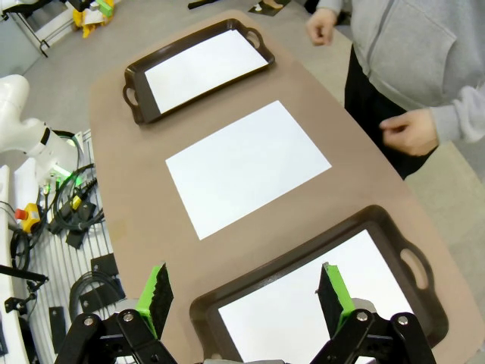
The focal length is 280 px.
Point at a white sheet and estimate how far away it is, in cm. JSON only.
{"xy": [260, 157], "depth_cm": 49.8}
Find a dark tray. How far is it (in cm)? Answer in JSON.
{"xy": [144, 106], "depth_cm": 61.4}
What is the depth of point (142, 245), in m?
0.485
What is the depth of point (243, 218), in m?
0.462
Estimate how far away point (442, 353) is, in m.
0.293
